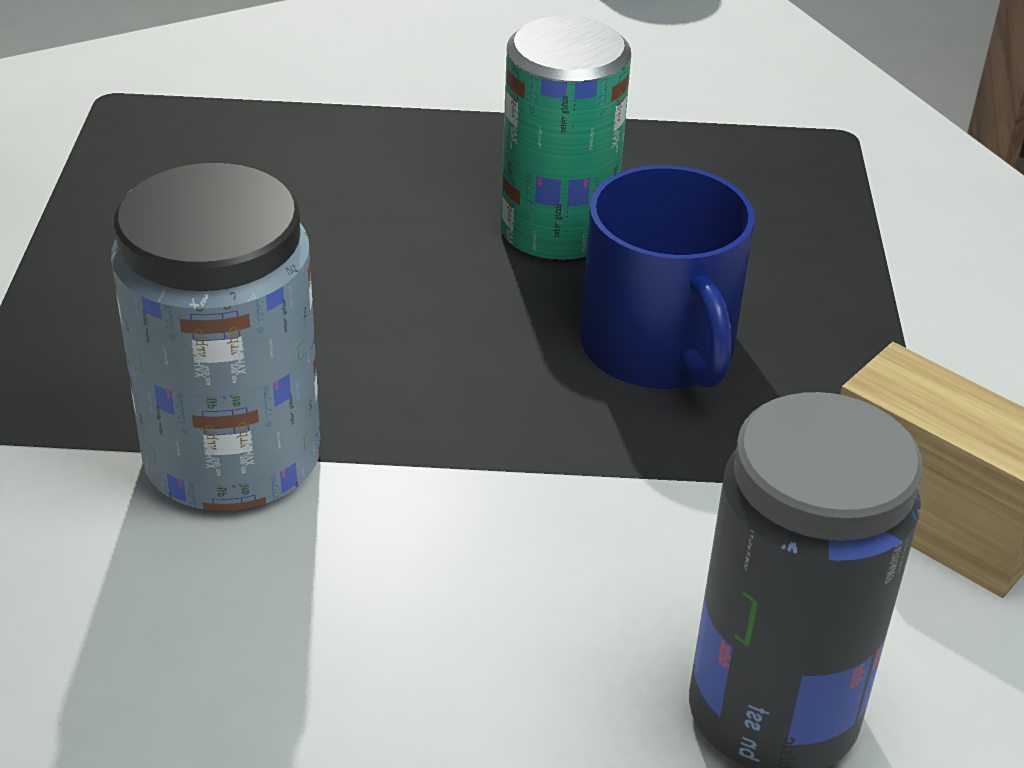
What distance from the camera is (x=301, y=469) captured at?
0.762m

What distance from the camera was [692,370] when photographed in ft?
2.668

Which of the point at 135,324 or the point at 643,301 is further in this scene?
the point at 643,301

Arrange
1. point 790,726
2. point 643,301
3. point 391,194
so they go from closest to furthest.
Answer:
point 790,726 → point 643,301 → point 391,194

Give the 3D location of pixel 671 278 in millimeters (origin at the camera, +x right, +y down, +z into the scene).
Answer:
(77, -51, 791)

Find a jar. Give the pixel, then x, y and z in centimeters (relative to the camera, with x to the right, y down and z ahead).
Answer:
[218,334], at (-12.3, -2.1, 68.5)

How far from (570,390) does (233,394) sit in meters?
0.196

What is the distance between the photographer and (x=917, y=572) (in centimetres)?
74.5

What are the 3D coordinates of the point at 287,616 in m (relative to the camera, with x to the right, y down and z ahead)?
(-0.098, 0.101, 0.713)

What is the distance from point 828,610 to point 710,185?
0.314 meters

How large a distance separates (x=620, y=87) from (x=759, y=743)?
369 millimetres

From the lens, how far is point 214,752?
0.657 metres

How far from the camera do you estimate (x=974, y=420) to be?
0.722 metres

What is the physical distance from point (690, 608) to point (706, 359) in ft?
0.515

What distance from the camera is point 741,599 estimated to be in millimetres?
602

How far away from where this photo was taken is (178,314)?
0.678m

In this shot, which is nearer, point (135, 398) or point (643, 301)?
point (135, 398)

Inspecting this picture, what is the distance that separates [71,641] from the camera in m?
0.698
